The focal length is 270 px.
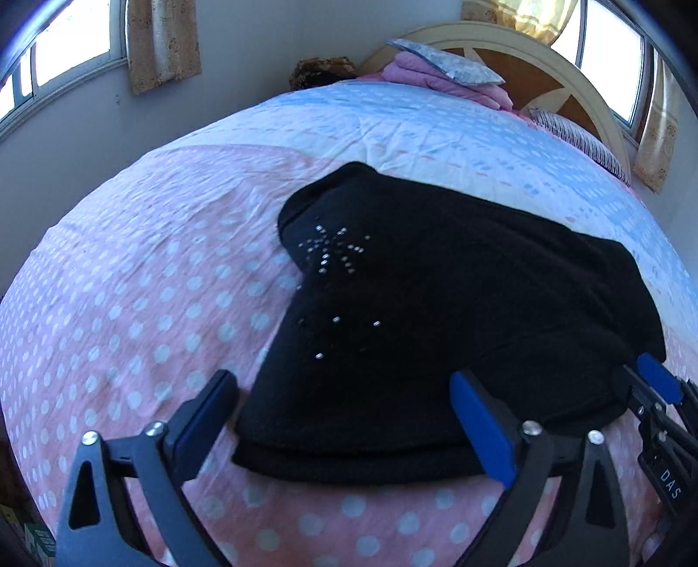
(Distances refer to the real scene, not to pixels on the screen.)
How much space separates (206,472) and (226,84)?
1.514 m

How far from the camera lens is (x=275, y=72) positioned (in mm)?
1121

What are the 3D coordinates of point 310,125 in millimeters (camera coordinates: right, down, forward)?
(-40, -230, 303)

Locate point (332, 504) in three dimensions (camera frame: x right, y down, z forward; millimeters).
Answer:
(-3, 68, 69)

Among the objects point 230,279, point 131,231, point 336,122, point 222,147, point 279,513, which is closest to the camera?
point 279,513

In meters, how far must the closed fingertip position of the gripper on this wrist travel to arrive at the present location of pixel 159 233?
0.142

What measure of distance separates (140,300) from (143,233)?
0.214 feet

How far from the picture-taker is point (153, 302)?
11.1 centimetres

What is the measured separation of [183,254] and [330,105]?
416mm

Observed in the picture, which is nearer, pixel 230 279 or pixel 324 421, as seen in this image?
pixel 324 421

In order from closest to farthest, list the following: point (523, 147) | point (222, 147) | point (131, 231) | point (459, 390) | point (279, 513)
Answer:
point (279, 513)
point (459, 390)
point (131, 231)
point (222, 147)
point (523, 147)

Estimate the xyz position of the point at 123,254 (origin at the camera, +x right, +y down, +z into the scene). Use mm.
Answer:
(-142, -28, 131)

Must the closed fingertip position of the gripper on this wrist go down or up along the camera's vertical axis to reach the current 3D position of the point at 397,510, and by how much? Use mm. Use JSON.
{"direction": "down", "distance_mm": 37}

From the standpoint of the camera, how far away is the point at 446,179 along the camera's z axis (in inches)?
8.44

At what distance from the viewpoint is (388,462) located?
7.6 centimetres

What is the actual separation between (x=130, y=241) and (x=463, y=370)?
207mm

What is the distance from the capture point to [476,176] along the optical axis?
226mm

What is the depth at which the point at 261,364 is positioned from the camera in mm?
94

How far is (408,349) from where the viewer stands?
0.324 ft

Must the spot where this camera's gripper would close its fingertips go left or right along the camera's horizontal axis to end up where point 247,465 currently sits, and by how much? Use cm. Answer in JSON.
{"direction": "left", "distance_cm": 3.2}

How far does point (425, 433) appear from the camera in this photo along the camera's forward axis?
3.16 inches

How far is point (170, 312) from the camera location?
0.108 m

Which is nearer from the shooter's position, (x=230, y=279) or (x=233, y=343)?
(x=233, y=343)

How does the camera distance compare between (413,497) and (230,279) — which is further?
(230,279)

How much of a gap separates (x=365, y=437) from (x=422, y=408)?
2.3 centimetres

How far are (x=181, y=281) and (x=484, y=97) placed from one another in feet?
4.045

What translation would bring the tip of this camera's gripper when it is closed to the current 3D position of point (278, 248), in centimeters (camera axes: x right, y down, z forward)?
(-3.4, -6.1, 1.1)
